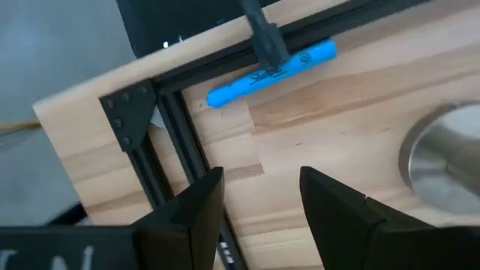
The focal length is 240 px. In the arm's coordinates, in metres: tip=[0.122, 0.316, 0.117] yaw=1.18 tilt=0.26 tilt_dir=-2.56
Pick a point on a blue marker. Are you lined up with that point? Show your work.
Blue marker: at (271, 73)
Going straight down, the gripper lands at: (281, 129)
Error right in the image ≈ -0.008 m
Error up in the image ≈ 0.052 m
Image right, in the arm's axes = (cos(yaw), sin(yaw)) = (cos(1.18), sin(1.18)) = (0.381, 0.925)
Image up, in the arm's axes = (-sin(yaw), cos(yaw)) = (-0.925, 0.381)
Move = error right · image right + error up · image up = -0.008 · (0.381, 0.925) + 0.052 · (-0.925, 0.381) = (-0.051, 0.012) m
New position = tip + move = (0.122, 0.316) + (-0.051, 0.012) = (0.071, 0.328) m
Distance to move = √((-0.051)² + 0.012²) = 0.052 m
Lined up (within 0.02 m)? 0.052 ≥ 0.02, so no
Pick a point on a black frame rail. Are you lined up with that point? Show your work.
Black frame rail: at (180, 128)
Going straight down, the gripper lands at: (281, 129)
Error right in the image ≈ -0.096 m
Error up in the image ≈ 0.002 m
Image right, in the arm's axes = (cos(yaw), sin(yaw)) = (cos(1.18), sin(1.18)) = (0.381, 0.925)
Image up, in the arm's axes = (-sin(yaw), cos(yaw)) = (-0.925, 0.381)
Move = error right · image right + error up · image up = -0.096 · (0.381, 0.925) + 0.002 · (-0.925, 0.381) = (-0.038, -0.088) m
New position = tip + move = (0.122, 0.316) + (-0.038, -0.088) = (0.084, 0.228) m
Distance to move = √((-0.038)² + (-0.088)²) = 0.096 m
Lined up (within 0.02 m)? 0.096 ≥ 0.02, so no
